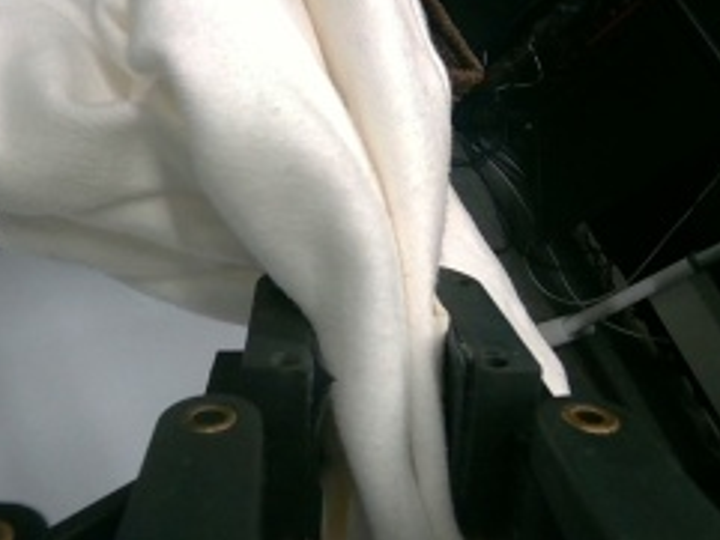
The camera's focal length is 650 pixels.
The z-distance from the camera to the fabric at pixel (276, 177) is 0.08 metres.
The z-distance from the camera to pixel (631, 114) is 1.58 metres.
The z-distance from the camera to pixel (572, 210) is 1.68 metres.
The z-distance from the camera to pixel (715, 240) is 1.52 metres.
